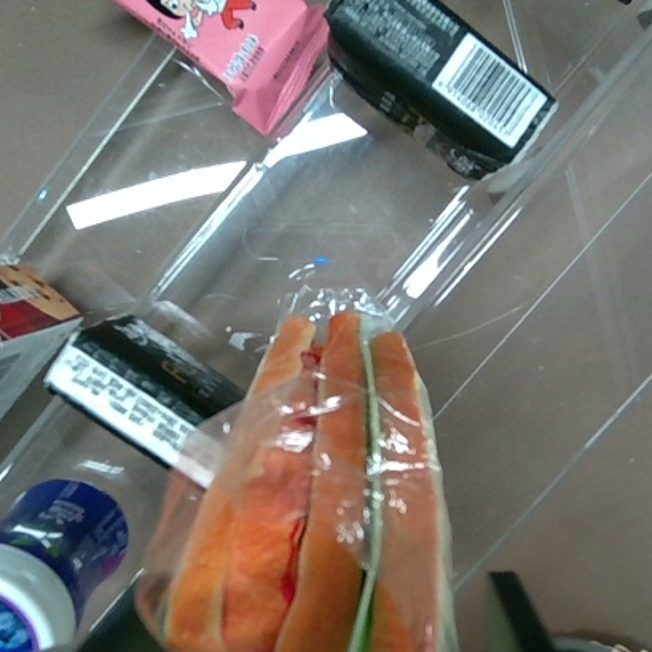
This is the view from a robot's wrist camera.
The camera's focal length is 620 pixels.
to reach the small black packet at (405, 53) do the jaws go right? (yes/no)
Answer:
yes
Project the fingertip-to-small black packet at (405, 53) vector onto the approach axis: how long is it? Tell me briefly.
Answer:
It's 0.05 metres.
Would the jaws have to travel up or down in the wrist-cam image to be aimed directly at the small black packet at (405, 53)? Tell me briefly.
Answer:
Up.
